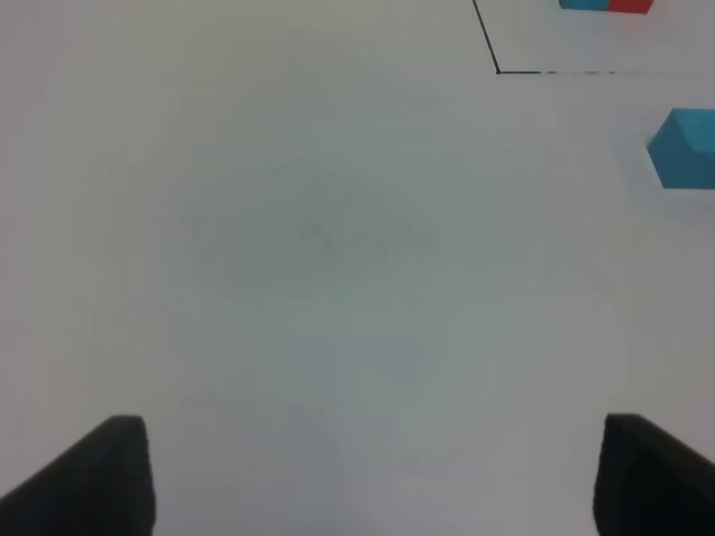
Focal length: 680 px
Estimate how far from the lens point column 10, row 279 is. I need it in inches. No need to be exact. 15
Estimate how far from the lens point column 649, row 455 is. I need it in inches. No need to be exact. 4
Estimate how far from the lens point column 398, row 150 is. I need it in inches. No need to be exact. 18
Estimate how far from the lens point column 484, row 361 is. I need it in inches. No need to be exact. 15
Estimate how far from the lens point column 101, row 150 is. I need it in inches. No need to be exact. 17
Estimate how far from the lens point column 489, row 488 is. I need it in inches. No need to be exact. 13
